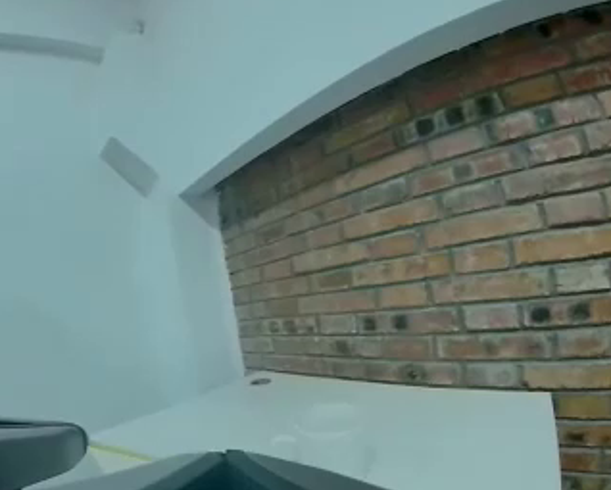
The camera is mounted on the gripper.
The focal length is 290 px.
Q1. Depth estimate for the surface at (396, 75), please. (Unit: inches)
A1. 24.6 in

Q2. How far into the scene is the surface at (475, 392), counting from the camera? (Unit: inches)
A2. 20.9 in

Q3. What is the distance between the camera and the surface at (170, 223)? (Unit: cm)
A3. 89.7 cm

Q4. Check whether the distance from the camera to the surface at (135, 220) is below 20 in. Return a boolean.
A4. false

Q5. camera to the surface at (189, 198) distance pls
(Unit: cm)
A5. 97.8 cm

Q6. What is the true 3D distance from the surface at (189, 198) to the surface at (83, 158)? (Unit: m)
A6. 0.402 m

